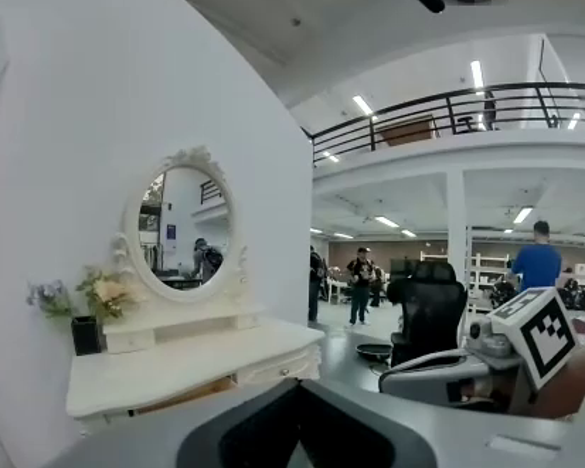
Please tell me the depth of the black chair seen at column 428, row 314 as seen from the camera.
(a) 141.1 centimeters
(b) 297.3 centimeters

a

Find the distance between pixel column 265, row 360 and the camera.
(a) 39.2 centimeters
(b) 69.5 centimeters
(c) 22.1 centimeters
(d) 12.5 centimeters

b

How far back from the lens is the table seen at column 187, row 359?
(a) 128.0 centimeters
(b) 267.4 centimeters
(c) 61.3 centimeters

c

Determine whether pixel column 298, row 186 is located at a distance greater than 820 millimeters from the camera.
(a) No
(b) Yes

b

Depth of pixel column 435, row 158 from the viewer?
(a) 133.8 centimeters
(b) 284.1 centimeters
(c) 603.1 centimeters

b

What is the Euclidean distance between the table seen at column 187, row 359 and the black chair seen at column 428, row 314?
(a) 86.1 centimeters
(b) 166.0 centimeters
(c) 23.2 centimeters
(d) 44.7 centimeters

b

